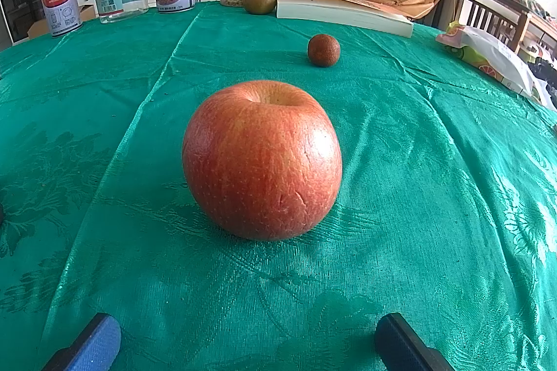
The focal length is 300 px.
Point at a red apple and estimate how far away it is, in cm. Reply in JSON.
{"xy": [261, 160], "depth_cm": 9.4}
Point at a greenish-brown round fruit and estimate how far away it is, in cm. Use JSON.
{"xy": [258, 0], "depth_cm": 32.6}
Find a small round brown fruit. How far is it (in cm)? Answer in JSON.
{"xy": [323, 49], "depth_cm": 22.2}
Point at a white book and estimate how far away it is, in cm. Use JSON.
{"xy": [340, 11], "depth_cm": 32.2}
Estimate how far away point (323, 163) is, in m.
0.10
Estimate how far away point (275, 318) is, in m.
0.11
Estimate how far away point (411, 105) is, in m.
0.21
